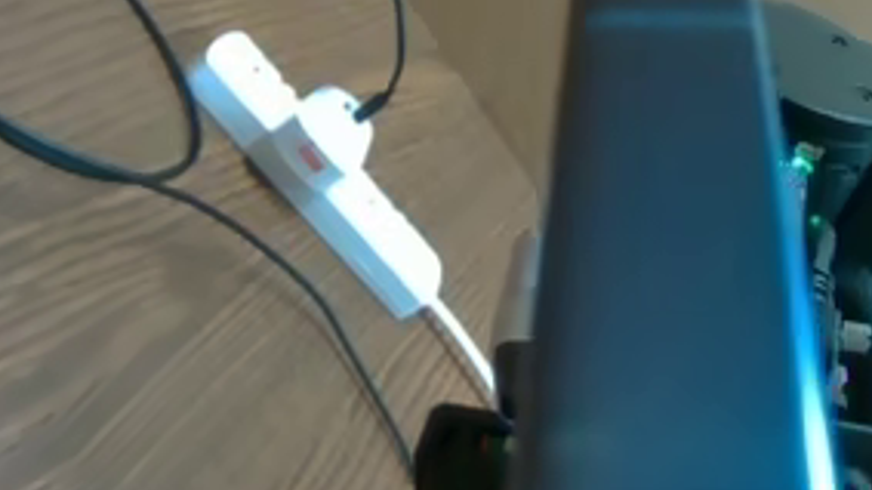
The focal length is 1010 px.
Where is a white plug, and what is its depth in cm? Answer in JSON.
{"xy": [300, 140], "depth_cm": 58.4}
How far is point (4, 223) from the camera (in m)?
0.42
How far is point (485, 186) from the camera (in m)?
0.90
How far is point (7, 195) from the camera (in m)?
0.43
